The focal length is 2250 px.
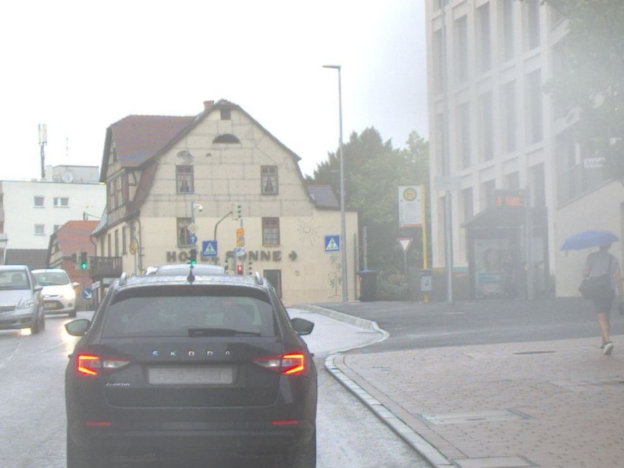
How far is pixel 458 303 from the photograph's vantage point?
6345 centimetres

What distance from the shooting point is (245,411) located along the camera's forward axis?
48.6 feet

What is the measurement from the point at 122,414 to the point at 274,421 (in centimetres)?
101

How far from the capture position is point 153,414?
580 inches

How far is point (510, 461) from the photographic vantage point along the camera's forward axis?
1700 cm

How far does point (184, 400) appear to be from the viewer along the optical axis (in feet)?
48.4

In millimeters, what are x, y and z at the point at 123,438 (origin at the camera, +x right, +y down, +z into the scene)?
(-1241, 1339, 14754)

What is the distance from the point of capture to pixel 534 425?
20.1 meters

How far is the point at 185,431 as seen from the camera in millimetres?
14644

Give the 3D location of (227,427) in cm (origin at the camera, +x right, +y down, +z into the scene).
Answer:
(-55, 126, 1472)

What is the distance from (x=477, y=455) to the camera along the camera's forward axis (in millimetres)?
17753

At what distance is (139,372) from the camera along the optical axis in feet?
48.7

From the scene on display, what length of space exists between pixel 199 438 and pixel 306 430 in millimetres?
715

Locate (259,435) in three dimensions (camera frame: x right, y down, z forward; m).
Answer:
(-0.35, 1.32, 14.76)

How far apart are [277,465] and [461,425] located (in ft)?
19.0
